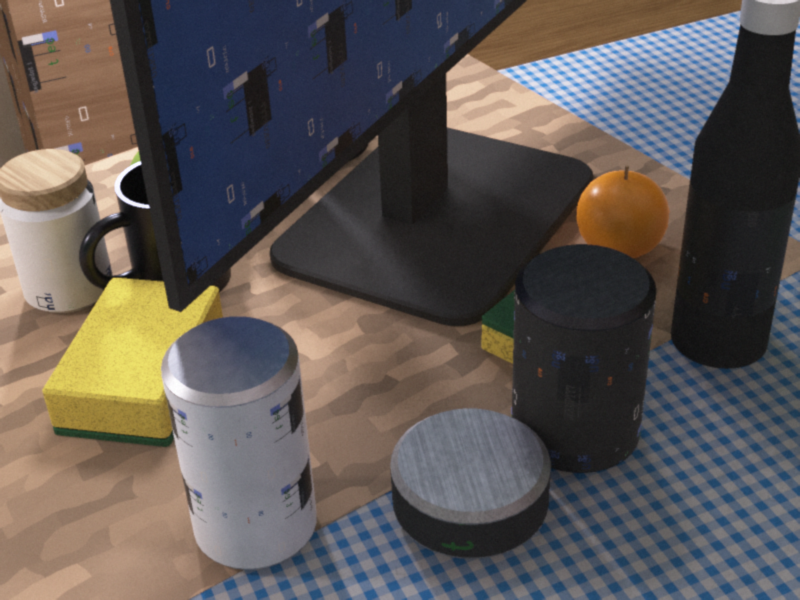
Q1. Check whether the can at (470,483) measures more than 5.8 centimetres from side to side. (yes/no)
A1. yes

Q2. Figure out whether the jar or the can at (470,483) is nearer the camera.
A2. can

